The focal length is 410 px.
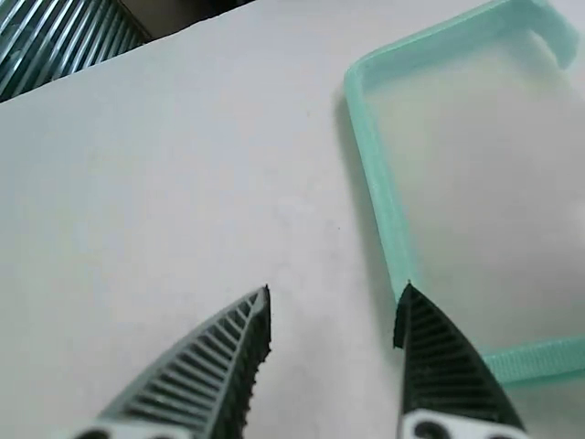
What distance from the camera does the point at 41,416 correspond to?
0.22 meters

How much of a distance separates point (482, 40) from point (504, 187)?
0.11 m

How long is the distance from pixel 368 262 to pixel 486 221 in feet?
0.19

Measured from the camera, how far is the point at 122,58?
1.352 ft

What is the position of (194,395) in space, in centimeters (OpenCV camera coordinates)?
(-2.1, 3.7, 8.7)

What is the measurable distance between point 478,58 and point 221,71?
0.19 m

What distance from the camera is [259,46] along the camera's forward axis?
0.34 m

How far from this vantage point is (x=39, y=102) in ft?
1.39

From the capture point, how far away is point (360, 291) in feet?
0.64

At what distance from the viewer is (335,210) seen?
22.6cm

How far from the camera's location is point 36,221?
315mm

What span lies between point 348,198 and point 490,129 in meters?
0.08

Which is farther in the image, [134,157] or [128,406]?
[134,157]

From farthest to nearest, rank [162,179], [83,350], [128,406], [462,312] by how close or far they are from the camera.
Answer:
[162,179]
[83,350]
[462,312]
[128,406]

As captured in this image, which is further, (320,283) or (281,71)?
(281,71)

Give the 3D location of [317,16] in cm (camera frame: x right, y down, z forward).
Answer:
(1.9, -16.2, 33.2)

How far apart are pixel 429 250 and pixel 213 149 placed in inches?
6.51

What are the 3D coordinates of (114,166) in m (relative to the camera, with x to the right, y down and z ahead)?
(-0.138, -0.040, 0.318)

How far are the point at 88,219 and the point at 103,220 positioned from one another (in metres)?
0.01

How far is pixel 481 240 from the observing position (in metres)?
0.19

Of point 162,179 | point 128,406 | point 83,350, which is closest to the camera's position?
point 128,406

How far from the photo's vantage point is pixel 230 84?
32.4 centimetres
